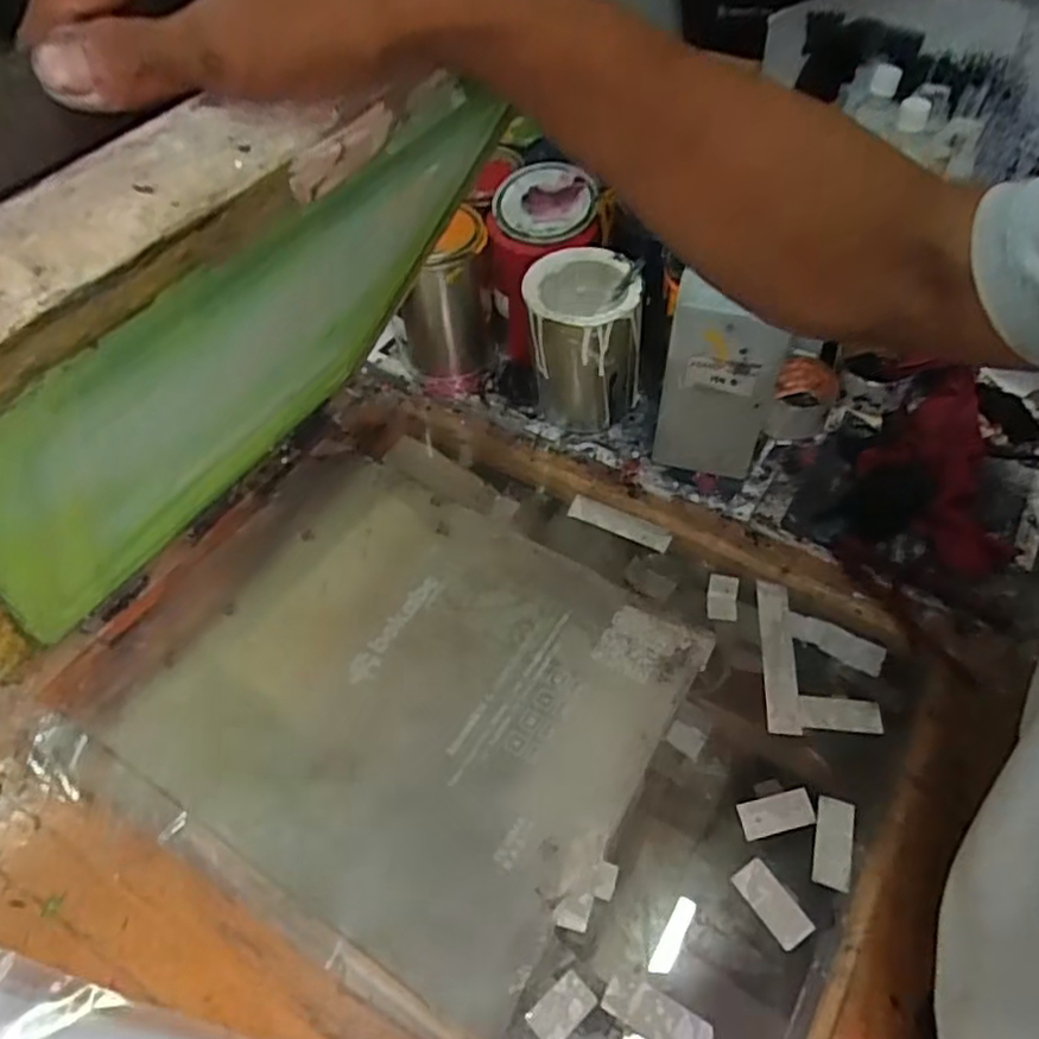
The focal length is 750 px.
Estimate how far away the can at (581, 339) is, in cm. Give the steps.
Endpoints: (581, 247), (581, 432)
Actual size ≈ 18.8 cm
Apparent size = 432 - 247 = 185 px
Depth = focal length · actual size / apparent size = 750 · 18.8 / 185 = 76.2 cm
